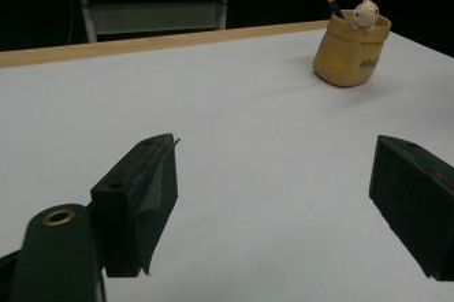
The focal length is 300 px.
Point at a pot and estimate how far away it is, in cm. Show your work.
Position in the image: (350, 52)
Edges: (324, 36), (379, 59)
Size in the image = √((379 - 324)² + (59 - 36)²) = 60 px
Actual size ≈ 7.5 cm
Depth = focal length × actual size / size in the image = 300 × 7.5 / 60 = 37.5 cm
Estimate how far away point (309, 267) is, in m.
0.186
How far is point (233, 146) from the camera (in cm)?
26.9
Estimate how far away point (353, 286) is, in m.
0.179
